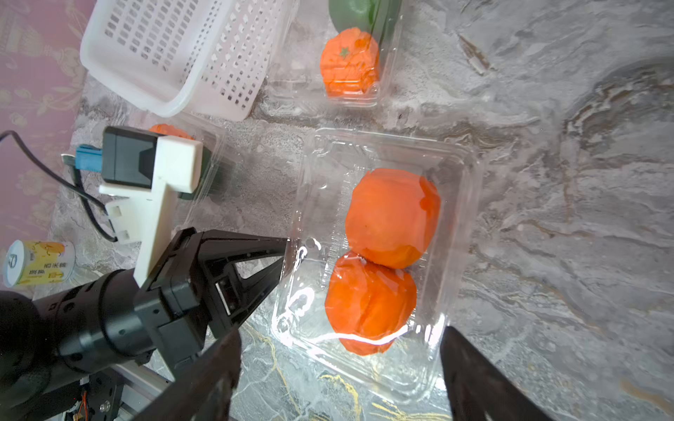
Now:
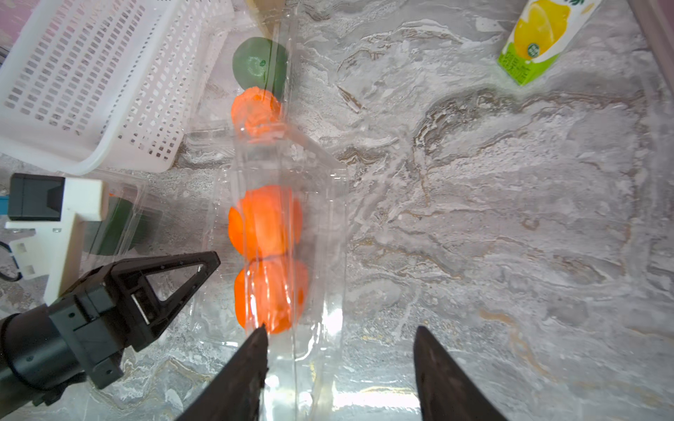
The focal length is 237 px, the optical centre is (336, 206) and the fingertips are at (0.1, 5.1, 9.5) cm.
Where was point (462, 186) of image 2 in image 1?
[635, 204]
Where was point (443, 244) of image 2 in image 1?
[582, 278]
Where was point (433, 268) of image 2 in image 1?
[558, 305]
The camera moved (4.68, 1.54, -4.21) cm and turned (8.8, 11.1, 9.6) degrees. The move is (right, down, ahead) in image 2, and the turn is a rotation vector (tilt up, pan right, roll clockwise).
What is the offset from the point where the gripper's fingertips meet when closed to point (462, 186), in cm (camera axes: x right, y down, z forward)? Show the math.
In image 1: (635, 204)
Lens distortion: small
Corrected for the turn = (635, 204) rotated by (-8.8, -11.1, -9.6) degrees = (537, 200)
Shift in x = 537 - 462 = 75 px
Pixels from centre = 537 - 336 = 201 px
Depth = (focal length · move right - pixels from centre · move ahead) / shift = (237 · 4.68 - 201 · (-4.21)) / 75 = (1109.16 - (-846.21)) / 75 = 1955.37 / 75 = 26.1 cm
Right of the camera = (x - centre x) · depth / focal length = (462 - 336) · 26.1 / 237 = 13.9 cm
Down from the camera = (y - centre y) · depth / focal length = (186 - 206) · 26.1 / 237 = -2.2 cm
Offset = (right, down, depth) - fingertips = (13.9, -2.2, 26.1) - (0.1, 5.1, 9.5) = (13.8, -7.3, 16.6) cm
Between the fingers? no
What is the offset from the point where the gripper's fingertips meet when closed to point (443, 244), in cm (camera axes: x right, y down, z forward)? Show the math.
In image 1: (582, 278)
Lens distortion: small
Corrected for the turn = (582, 278) rotated by (-8.8, -11.1, -9.6) degrees = (519, 270)
Shift in x = 519 - 443 = 76 px
Pixels from centre = 519 - 336 = 183 px
Depth = (focal length · move right - pixels from centre · move ahead) / shift = (237 · 4.68 - 183 · (-4.21)) / 76 = (1109.16 - (-770.43)) / 76 = 1879.59 / 76 = 24.7 cm
Right of the camera ≈ 11.2 cm
Down from the camera ≈ 3.7 cm
Offset = (right, down, depth) - fingertips = (11.2, 3.7, 24.7) - (0.1, 5.1, 9.5) = (11.1, -1.4, 15.2) cm
Between the fingers? no
